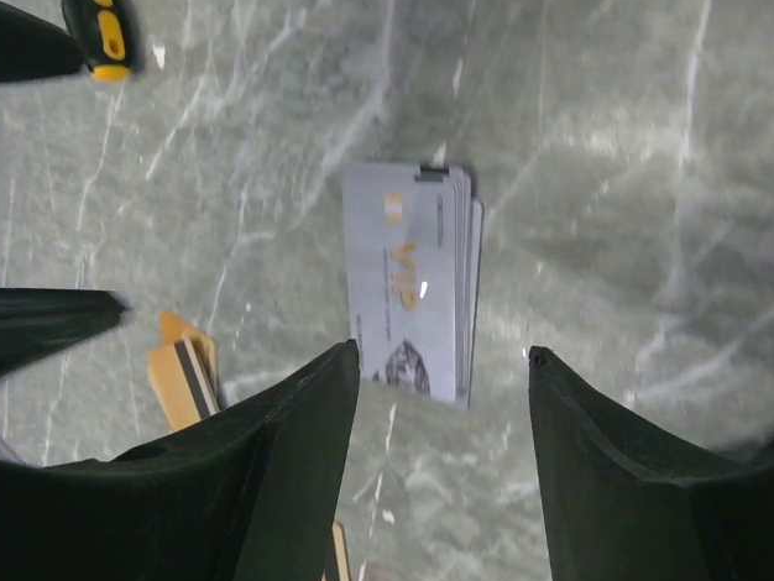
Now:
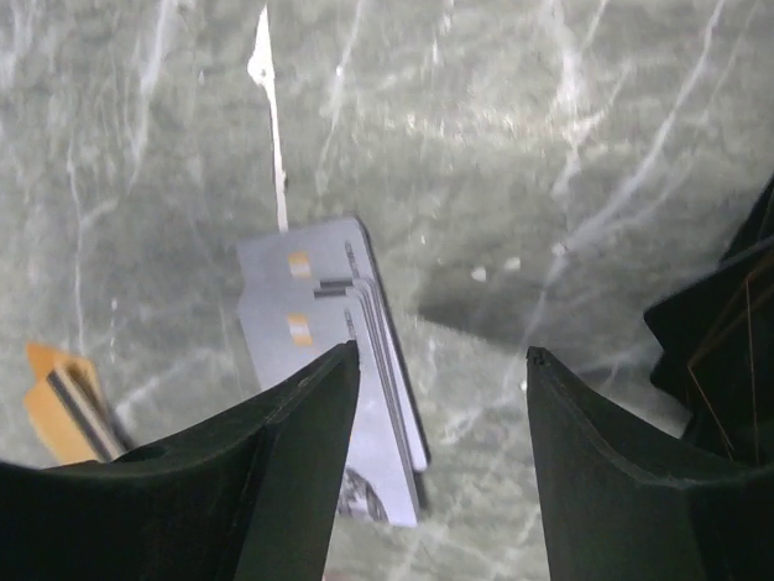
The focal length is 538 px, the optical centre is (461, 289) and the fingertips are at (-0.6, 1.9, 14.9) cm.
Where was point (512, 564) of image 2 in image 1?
out of view
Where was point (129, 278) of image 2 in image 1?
[267, 293]
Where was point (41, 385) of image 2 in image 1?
[168, 347]
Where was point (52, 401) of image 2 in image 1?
[173, 360]
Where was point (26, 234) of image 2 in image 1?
[189, 230]
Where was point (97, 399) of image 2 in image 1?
[210, 371]
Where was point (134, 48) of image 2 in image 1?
[326, 133]
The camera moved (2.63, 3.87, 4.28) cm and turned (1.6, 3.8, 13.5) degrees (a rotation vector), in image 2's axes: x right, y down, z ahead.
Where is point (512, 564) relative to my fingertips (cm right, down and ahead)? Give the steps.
In image 1: out of view, so can't triangulate
Depth by eye ≈ 18.2 cm
Right of the camera = (x - centre x) · depth / focal length = (512 - 461) · 18.2 / 538 = 1.7 cm
Down from the camera = (y - centre y) · depth / focal length = (564 - 289) · 18.2 / 538 = 9.3 cm
From the fingertips = (right, down, depth) - fingertips = (1.7, 9.3, 18.2) - (-0.6, 1.9, 14.9) = (2.3, 7.4, 3.3) cm
Between the fingers? no
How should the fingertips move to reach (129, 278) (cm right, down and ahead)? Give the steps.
In image 1: (267, 293)
Lens distortion: small
Corrected for the turn = (267, 293) rotated by (-1.6, -3.8, -13.5) degrees = (234, 359)
Shift in x = 234 - 129 = 105 px
Pixels from centre = 234 - 461 = -227 px
Depth = (focal length · move right - pixels from centre · move ahead) / shift = (538 · 2.63 - (-227) · 4.28) / 105 = (1414.94 - (-971.56)) / 105 = 2386.5 / 105 = 22.7 cm
Right of the camera = (x - centre x) · depth / focal length = (129 - 461) · 22.7 / 538 = -14.0 cm
Down from the camera = (y - centre y) · depth / focal length = (278 - 289) · 22.7 / 538 = -0.5 cm
From the fingertips = (right, down, depth) - fingertips = (-14.0, -0.5, 22.7) - (-0.6, 1.9, 14.9) = (-13.4, -2.4, 7.8) cm
Between the fingers? no
